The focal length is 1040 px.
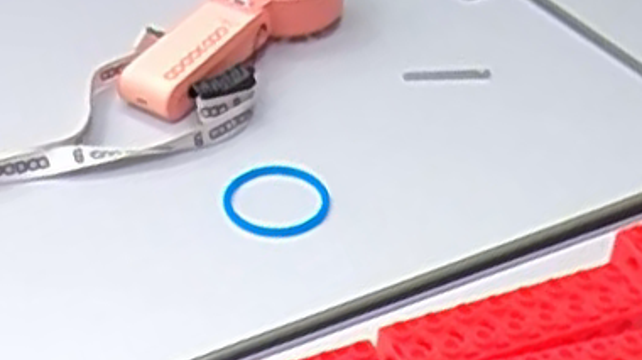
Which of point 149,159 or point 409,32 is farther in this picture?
point 409,32

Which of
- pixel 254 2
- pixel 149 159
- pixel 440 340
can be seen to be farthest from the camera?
pixel 254 2

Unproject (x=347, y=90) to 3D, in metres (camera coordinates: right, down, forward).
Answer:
(0.016, -0.055, 0.640)

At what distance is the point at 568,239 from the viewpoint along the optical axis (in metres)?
0.538

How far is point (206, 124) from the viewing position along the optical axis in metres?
0.588

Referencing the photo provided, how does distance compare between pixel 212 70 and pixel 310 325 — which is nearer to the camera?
pixel 310 325

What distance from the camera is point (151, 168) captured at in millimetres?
574

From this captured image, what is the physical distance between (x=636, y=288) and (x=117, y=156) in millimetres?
276

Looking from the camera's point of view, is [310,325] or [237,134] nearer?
[310,325]

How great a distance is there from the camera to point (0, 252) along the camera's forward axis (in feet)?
1.825

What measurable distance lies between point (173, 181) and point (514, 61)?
0.231 m

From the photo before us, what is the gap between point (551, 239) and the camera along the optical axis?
0.539 metres

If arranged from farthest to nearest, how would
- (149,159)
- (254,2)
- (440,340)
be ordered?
(254,2), (149,159), (440,340)

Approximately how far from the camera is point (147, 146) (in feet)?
1.875

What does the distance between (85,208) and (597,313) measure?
27.2 centimetres

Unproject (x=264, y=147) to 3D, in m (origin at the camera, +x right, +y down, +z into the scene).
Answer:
(-0.033, -0.019, 0.610)

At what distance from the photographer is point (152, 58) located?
24.12 inches

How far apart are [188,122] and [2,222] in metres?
0.118

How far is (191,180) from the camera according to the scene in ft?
1.916

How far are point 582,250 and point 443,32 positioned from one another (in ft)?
0.641

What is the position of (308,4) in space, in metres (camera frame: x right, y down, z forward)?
(-0.008, -0.114, 0.667)

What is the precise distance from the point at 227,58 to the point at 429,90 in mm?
129

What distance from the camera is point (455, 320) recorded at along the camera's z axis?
469 millimetres
